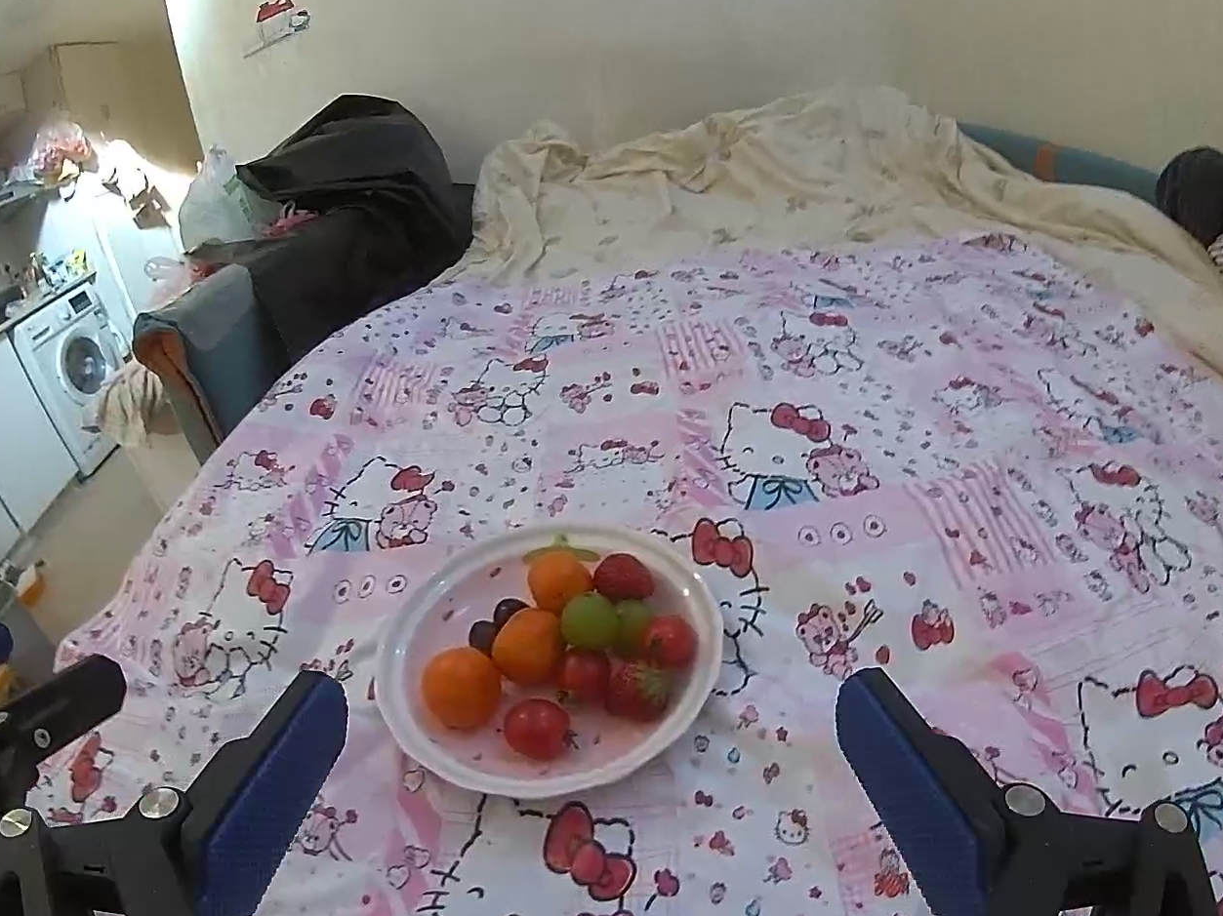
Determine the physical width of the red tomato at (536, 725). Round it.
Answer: 3 cm.
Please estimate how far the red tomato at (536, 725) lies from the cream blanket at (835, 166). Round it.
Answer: 139 cm.
